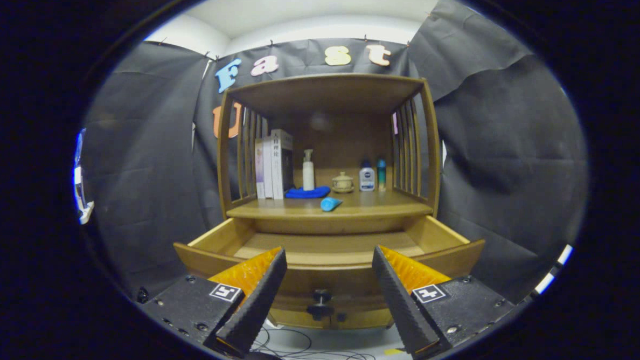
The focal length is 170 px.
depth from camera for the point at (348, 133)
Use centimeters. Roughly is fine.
70
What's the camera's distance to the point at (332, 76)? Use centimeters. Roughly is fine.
36
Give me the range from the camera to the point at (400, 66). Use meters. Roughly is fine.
0.93
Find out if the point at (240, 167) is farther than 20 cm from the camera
yes
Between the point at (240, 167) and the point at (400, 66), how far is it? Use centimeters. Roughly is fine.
135
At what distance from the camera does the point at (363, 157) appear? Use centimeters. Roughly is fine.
70
